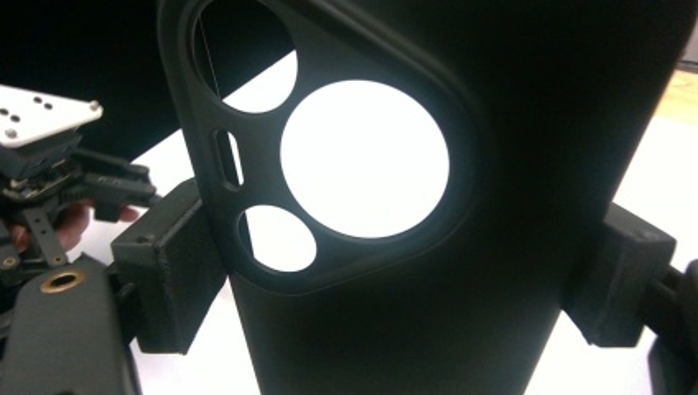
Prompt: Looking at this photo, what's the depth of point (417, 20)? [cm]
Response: 6.0

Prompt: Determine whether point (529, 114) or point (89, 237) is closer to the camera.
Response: point (529, 114)

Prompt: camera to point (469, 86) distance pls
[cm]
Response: 6.3

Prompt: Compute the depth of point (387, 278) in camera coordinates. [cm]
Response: 8.2

